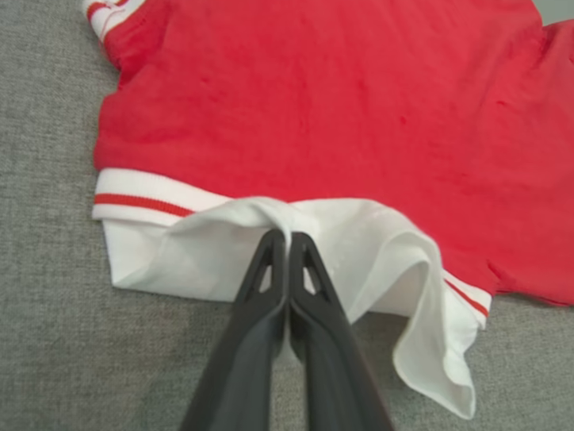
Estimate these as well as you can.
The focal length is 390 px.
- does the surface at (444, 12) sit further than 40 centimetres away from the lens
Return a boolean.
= false
